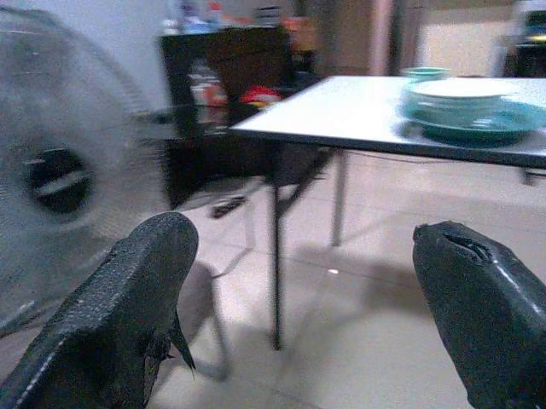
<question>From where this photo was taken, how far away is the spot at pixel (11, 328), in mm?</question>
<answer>547 millimeters</answer>
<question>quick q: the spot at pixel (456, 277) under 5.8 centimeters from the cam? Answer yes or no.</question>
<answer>No</answer>
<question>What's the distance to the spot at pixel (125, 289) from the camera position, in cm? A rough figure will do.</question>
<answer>6 centimeters</answer>
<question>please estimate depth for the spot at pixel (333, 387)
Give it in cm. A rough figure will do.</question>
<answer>88 centimeters</answer>
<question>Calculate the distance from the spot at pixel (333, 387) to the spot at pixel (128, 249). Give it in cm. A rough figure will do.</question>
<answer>94 centimeters</answer>
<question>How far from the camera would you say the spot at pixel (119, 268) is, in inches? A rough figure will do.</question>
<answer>3 inches</answer>
